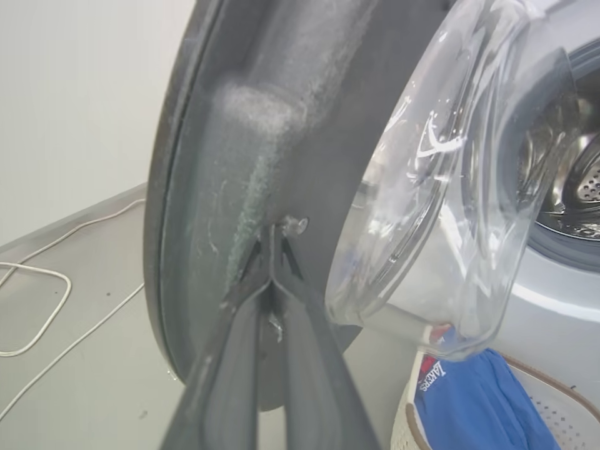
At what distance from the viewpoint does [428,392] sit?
0.51 metres

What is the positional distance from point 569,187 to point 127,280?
1.15 m

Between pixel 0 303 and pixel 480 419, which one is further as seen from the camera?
pixel 0 303

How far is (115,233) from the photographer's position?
3.040 ft

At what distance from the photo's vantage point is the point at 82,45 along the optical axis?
682 millimetres

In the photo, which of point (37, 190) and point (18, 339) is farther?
point (37, 190)

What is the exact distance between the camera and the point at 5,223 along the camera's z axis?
744 millimetres

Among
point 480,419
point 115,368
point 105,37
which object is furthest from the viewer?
point 105,37

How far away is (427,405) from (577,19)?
22.65 inches

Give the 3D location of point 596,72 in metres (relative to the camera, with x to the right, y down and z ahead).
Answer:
(0.378, -0.194, 0.392)

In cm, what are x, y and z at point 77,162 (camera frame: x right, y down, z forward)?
(-62.7, -17.7, 80.4)

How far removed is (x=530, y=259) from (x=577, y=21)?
0.35m

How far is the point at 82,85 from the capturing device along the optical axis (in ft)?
2.38

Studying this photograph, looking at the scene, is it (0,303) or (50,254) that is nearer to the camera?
(0,303)

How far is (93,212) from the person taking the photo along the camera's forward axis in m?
0.99

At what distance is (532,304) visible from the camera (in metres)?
0.55

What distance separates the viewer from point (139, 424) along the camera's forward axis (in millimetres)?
516

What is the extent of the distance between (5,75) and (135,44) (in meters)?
0.31

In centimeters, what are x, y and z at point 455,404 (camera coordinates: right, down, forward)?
(24.5, 28.3, 50.2)

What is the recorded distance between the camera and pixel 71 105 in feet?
2.39

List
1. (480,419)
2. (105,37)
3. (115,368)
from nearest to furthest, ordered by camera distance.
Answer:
1. (480,419)
2. (115,368)
3. (105,37)

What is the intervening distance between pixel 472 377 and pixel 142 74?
1.03 metres

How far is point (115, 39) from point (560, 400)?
1.21 metres
